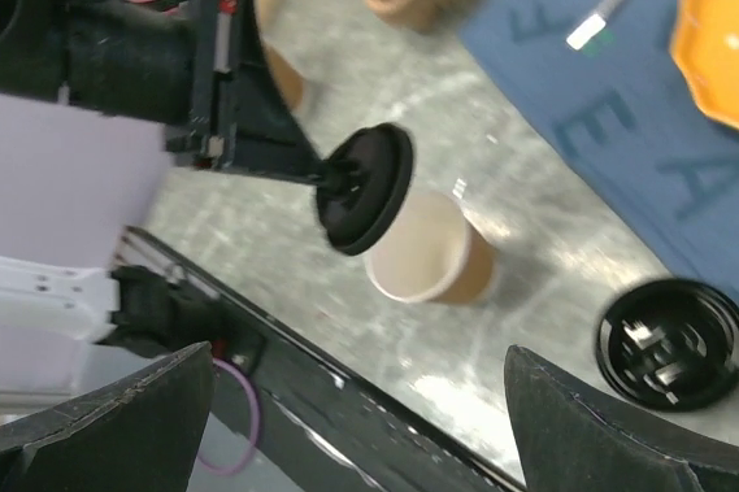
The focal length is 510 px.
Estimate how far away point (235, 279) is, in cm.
64.1
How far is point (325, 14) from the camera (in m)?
0.639
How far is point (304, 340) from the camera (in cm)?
55.4
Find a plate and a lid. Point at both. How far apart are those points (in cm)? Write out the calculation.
Plate: at (726, 33), depth ≈ 36.1 cm
Lid: at (672, 338), depth ≈ 33.3 cm
Offset across the image ≈ 22.3 cm
Depth offset = 36.1 - 33.3 = 2.8 cm
Distance = sqrt(offset across the image^2 + depth offset^2) = sqrt(22.3^2 + 2.8^2) = 22.5 cm
